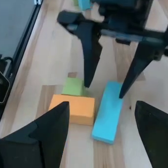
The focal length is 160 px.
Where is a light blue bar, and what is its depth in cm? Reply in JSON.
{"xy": [106, 111], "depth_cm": 22.2}
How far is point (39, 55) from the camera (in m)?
0.32
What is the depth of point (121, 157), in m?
0.20
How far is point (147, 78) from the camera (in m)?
0.27
